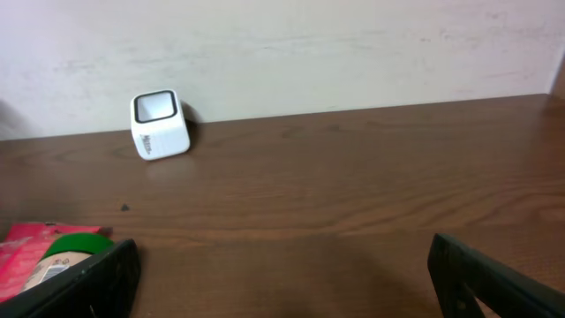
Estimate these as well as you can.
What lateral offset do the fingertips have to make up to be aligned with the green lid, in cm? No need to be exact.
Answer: 17 centimeters left
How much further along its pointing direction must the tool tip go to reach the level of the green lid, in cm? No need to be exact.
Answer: 12 centimeters
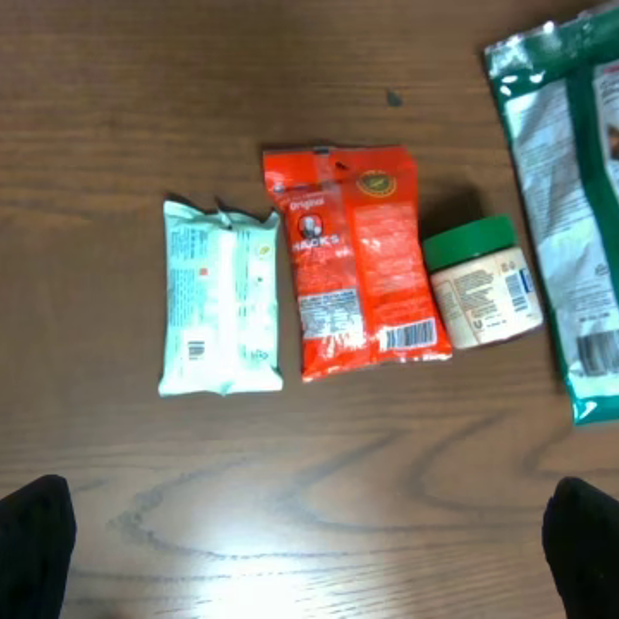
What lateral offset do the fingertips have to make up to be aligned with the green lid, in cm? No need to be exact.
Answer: 12 centimeters right
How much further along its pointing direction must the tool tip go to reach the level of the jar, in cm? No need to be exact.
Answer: 27 centimeters
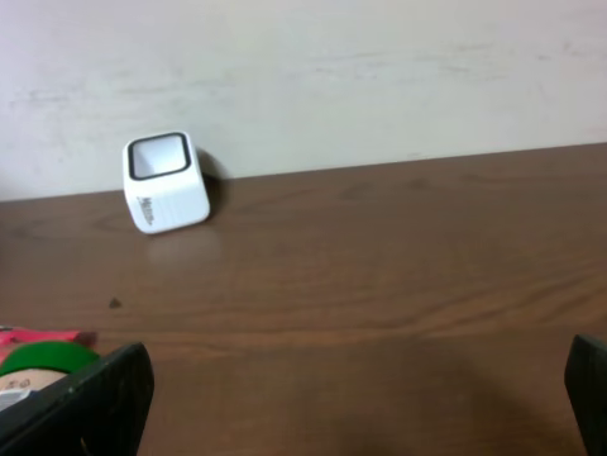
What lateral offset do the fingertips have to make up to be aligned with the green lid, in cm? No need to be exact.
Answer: 18 centimeters left
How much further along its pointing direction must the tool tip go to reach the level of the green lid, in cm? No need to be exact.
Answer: 12 centimeters
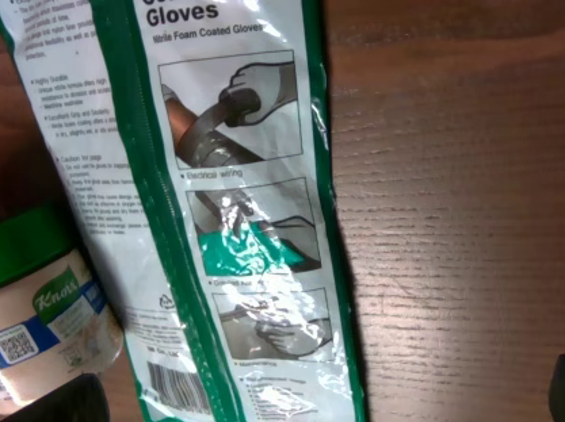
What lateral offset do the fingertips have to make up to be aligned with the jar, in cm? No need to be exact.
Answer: 13 centimeters left
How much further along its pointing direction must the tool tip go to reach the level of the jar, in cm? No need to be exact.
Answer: 9 centimeters
